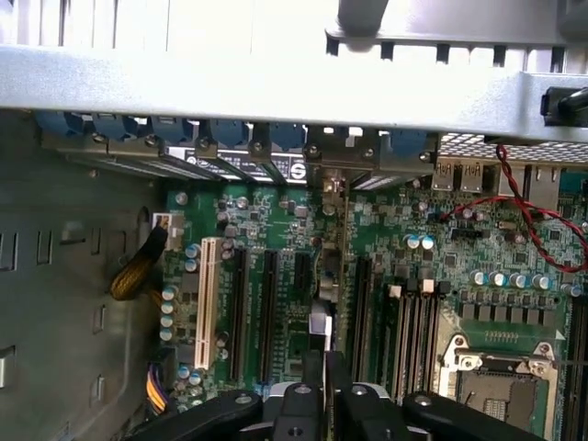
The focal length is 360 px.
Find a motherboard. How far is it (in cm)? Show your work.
Position in the image: (450, 307)
Opposite edges: (164, 285), (571, 318)
Apparent size = √((571 - 164)² + (318 - 285)²) = 408 px
True size ≈ 27.4 cm
Depth = focal length · true size / apparent size = 360 · 27.4 / 408 = 24.2 cm
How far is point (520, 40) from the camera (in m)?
0.249
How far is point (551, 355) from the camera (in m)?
0.238
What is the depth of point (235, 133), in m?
0.124
